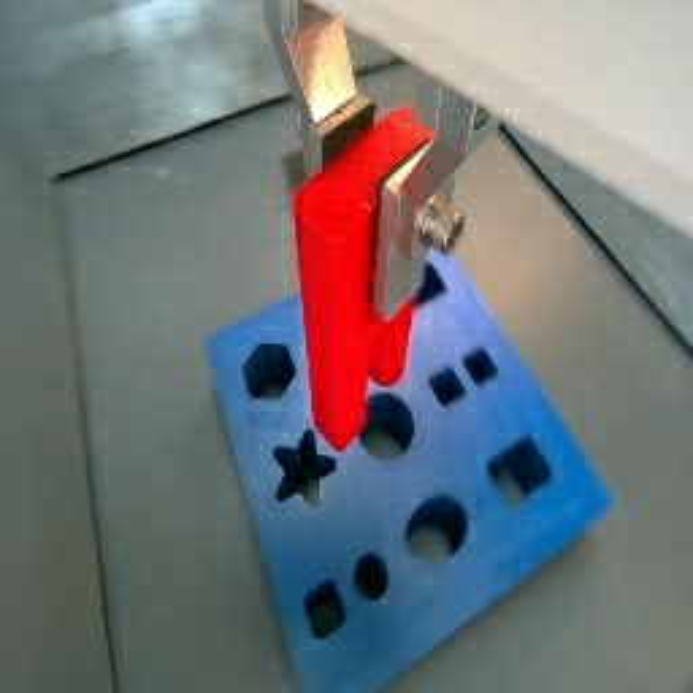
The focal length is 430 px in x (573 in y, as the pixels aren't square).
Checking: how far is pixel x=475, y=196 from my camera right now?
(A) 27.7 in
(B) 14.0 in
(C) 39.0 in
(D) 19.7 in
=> (D) 19.7 in
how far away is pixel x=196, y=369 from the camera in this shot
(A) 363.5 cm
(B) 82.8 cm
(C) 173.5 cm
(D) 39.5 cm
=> (D) 39.5 cm
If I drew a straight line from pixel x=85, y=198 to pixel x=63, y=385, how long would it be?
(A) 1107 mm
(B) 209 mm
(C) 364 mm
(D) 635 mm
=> (B) 209 mm
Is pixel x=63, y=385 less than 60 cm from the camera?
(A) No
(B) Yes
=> (B) Yes
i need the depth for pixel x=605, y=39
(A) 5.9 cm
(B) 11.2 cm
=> (A) 5.9 cm
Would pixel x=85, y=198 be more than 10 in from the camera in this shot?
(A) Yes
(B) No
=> (A) Yes
